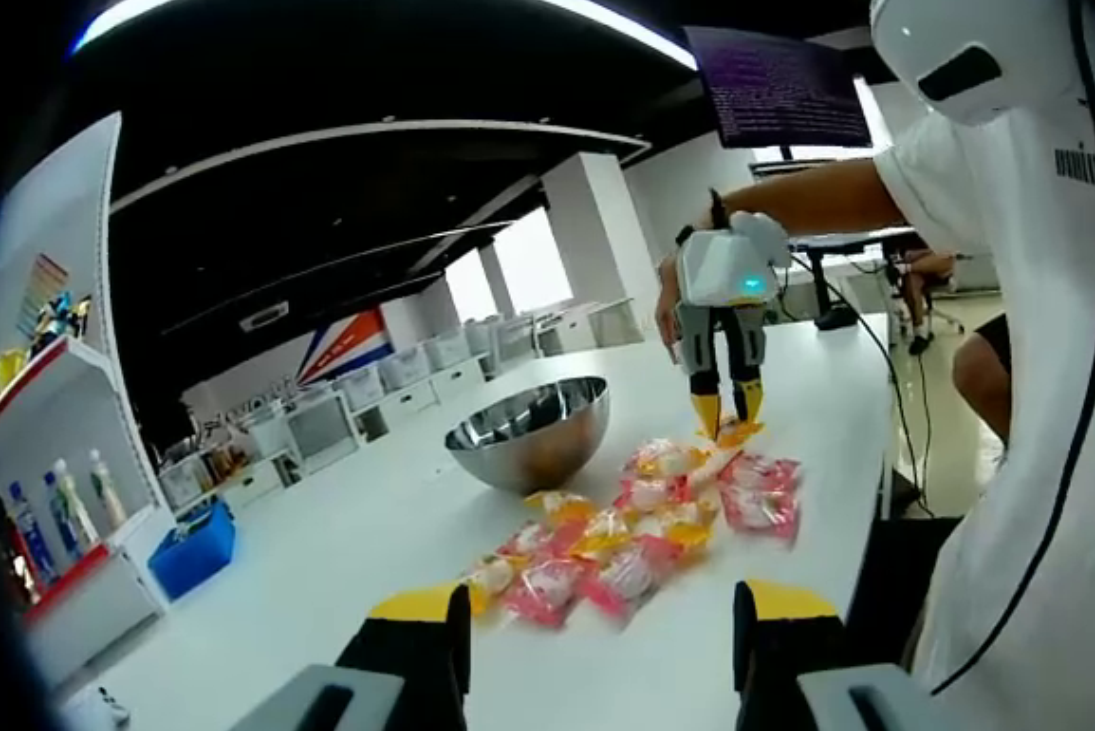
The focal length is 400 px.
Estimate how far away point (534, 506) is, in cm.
37.1
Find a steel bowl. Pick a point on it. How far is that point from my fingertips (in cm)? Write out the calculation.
Where the fingertips would meet: pixel (591, 550), depth ≈ 12.4 cm
Steel bowl: pixel (536, 437), depth ≈ 36.4 cm
Forward = object depth − fingertip depth = 36.4 − 12.4 = 24.0 cm
Right of the fingertips ≈ -5.6 cm
Down from the fingertips ≈ -1.2 cm
Total distance = √(forward² + right² + down²) = √(24.0² + (-5.6)² + (-1.2)²) = 24.7 cm
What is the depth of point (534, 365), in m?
1.374
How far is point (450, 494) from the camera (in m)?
0.508
